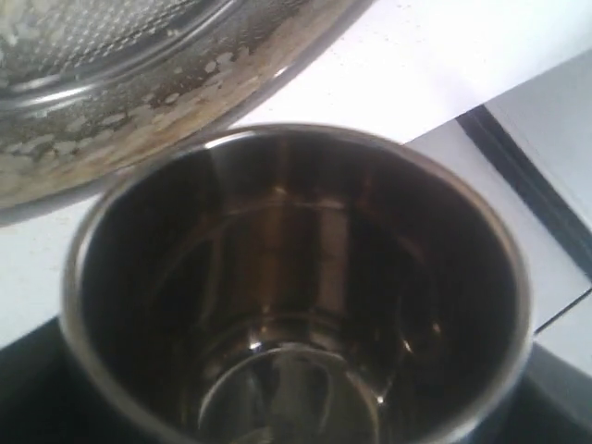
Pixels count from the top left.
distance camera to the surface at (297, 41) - 16.7cm.
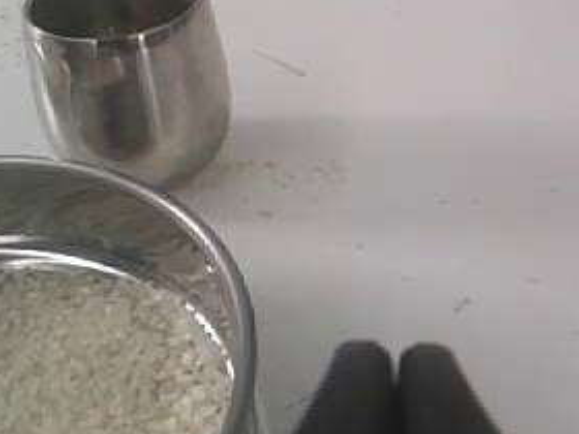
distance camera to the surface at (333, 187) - 40.5cm.
